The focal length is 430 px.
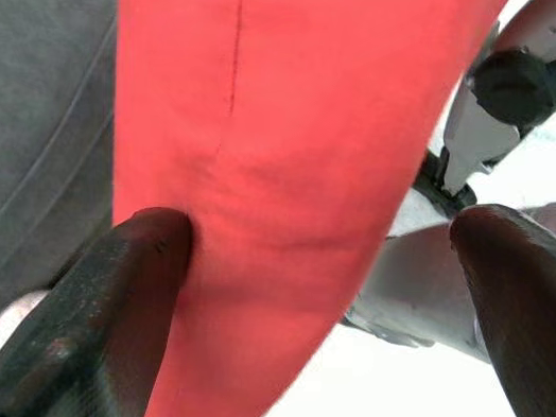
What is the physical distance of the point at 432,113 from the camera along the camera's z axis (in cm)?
8.1

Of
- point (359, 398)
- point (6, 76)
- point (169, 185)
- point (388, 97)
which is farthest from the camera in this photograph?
point (359, 398)

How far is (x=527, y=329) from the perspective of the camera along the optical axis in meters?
0.07

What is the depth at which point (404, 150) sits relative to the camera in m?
0.08

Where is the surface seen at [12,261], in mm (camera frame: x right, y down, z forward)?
(-234, 47, 386)

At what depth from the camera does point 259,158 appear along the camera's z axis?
0.268ft

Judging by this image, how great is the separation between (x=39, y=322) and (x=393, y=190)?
6.5 centimetres

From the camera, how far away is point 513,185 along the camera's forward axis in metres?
0.77

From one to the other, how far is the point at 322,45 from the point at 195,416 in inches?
3.63

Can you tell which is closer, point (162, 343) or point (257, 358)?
point (162, 343)

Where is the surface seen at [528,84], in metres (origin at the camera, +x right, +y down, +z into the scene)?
(0.229, -0.113, 0.382)

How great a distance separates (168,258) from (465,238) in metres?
0.06

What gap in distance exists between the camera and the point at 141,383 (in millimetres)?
74

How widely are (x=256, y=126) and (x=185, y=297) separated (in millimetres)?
40

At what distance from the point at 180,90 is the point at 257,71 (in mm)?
19

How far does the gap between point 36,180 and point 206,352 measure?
0.33m

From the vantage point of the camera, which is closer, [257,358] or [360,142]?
[360,142]

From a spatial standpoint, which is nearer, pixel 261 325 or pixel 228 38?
pixel 228 38

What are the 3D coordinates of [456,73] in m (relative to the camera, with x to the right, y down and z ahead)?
(0.034, -0.026, 0.080)

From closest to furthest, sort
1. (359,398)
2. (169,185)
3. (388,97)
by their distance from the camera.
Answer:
(388,97) < (169,185) < (359,398)

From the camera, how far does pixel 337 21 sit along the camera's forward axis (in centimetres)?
7.1

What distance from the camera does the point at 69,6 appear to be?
33.9 centimetres

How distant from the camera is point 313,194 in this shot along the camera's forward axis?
3.30 inches
